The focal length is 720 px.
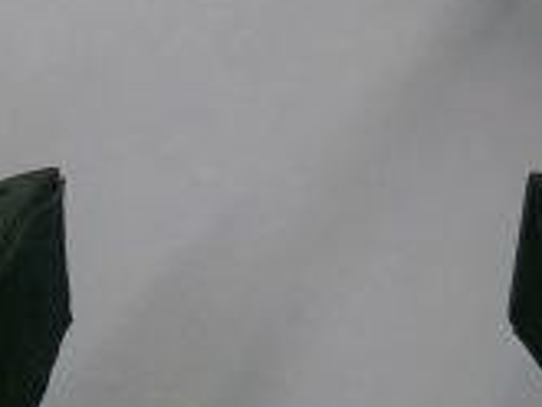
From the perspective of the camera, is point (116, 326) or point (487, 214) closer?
point (116, 326)

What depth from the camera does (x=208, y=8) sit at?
0.25m

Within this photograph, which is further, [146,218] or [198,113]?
[198,113]

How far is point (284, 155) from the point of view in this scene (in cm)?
21.8

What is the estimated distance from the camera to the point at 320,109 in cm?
23.0

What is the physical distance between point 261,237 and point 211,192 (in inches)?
0.79

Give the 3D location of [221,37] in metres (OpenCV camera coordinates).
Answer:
(-0.017, -0.056, 0.240)

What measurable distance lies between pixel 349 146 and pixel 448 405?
0.08m

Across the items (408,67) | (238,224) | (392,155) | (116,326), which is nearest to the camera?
(116,326)

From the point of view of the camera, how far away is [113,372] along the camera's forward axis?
0.17 meters

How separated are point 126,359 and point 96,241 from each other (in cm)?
3.5

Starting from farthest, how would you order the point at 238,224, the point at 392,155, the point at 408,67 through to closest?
the point at 408,67 → the point at 392,155 → the point at 238,224

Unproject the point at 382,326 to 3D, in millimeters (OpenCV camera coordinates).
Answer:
(29, 33, 193)

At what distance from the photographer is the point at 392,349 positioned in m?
0.19

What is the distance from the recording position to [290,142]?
0.726ft

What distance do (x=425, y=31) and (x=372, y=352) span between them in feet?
0.41

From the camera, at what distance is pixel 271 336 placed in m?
0.19

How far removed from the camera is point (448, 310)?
199mm

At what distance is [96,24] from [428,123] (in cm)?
11.4

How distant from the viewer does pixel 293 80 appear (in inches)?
9.26

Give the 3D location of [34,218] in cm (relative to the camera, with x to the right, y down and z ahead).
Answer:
(-3.1, 0.2, 9.0)

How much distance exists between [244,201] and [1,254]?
0.13 meters
